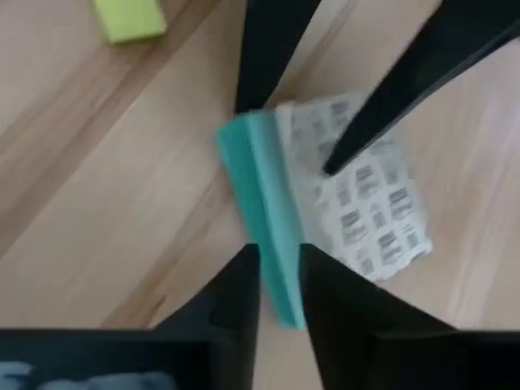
Claim one: the teal-edged packet located at [248, 141] sits left of the tiny yellow block located at [132, 20]. Claim two: the teal-edged packet located at [248, 141] sits right of the tiny yellow block located at [132, 20]. Which claim is false, the first claim or the second claim? Answer: the first claim
From the camera's view, which side of the teal-edged packet located at [248, 141] should you push, left or right, to slide it away from the tiny yellow block located at [132, 20]? Answer: left
